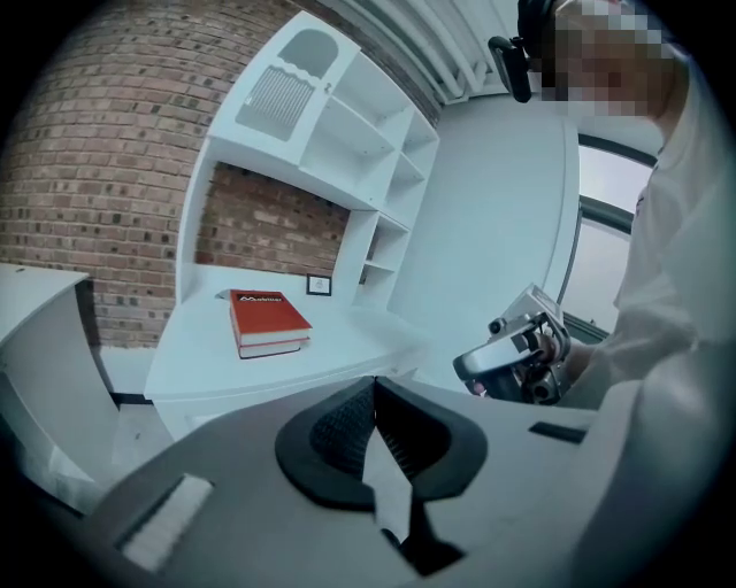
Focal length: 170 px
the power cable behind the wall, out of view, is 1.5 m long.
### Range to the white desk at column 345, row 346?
53.9 centimeters.

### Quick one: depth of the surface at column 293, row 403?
6.7 centimeters.

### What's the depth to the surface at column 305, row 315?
65.1 centimeters.

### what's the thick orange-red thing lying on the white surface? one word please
book

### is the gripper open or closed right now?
closed, tips together

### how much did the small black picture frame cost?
i can't tell its price from the photo.

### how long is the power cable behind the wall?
1.5 m

